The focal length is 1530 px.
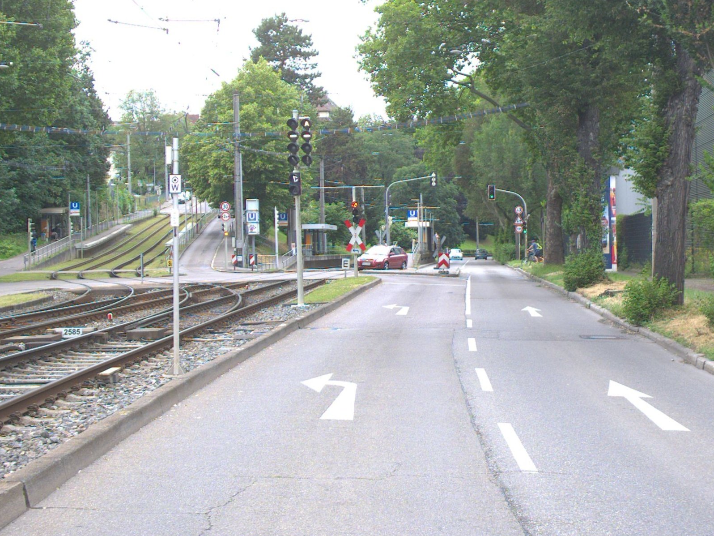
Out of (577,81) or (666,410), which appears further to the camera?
(577,81)

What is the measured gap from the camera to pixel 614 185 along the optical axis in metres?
55.0

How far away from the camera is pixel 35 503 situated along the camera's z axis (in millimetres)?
8613

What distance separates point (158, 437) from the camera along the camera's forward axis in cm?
1231

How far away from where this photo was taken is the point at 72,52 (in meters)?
77.2

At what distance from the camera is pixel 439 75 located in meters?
65.4

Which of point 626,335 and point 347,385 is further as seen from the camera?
point 626,335

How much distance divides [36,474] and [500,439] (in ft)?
15.5

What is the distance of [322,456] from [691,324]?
53.0ft

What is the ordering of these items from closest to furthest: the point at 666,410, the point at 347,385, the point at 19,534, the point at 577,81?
the point at 19,534, the point at 666,410, the point at 347,385, the point at 577,81

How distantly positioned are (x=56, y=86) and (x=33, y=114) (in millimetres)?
1933

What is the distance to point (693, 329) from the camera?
84.5 feet

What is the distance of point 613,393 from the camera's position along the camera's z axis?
17218 millimetres

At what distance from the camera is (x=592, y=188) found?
151ft

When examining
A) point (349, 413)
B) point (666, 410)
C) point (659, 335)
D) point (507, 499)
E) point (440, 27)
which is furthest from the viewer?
point (440, 27)

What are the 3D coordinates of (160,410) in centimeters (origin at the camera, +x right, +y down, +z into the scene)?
(-166, 120, 1299)

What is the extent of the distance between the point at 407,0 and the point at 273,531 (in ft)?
218

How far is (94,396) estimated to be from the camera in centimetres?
1598

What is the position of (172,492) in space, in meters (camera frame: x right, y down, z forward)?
(-1.15, 1.39, 9.59)

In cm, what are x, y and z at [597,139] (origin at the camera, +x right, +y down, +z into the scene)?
(718, -379, 4562)

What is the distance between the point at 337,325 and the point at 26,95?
48988 millimetres

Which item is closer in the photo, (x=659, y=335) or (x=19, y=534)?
(x=19, y=534)

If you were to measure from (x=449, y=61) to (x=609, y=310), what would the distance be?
31.4 meters
